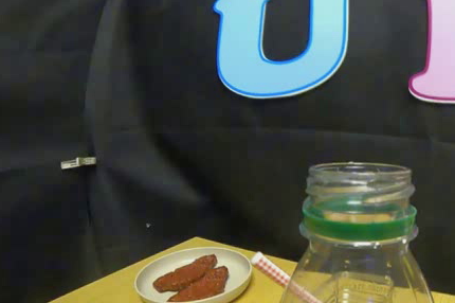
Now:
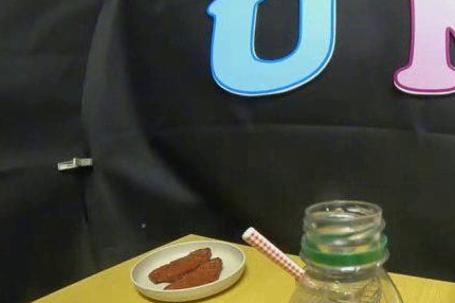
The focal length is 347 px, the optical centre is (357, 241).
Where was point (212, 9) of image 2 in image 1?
[218, 6]
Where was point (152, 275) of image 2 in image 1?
[157, 284]
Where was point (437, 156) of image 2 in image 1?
[451, 167]
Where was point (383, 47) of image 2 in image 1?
[397, 50]
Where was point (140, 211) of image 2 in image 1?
[144, 211]
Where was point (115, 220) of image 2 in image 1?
[119, 220]
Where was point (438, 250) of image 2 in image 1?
[448, 262]
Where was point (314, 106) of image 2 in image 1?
[325, 111]
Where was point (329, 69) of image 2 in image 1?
[341, 72]
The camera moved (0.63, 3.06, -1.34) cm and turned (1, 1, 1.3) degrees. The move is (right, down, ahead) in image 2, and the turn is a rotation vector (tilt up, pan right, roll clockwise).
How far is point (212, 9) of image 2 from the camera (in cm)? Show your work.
Match in image 1: (218, 6)
Lens distortion: too large to triangulate
Estimated depth ≈ 56.2 cm
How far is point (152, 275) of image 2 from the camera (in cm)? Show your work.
Match in image 1: (157, 284)
Lens distortion: too large to triangulate
Estimated depth ≈ 50.6 cm
